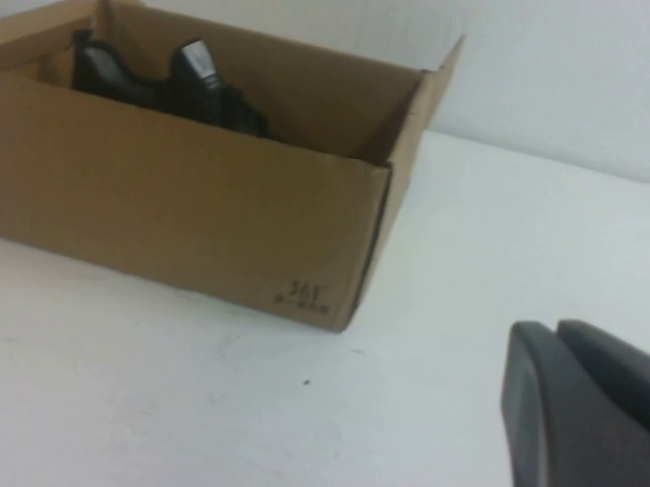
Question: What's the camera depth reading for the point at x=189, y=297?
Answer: 42.2 cm

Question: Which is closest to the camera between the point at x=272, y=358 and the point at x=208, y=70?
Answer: the point at x=272, y=358

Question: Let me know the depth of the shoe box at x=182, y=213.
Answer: 38.5 cm

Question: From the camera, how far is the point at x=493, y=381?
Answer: 38.8 cm

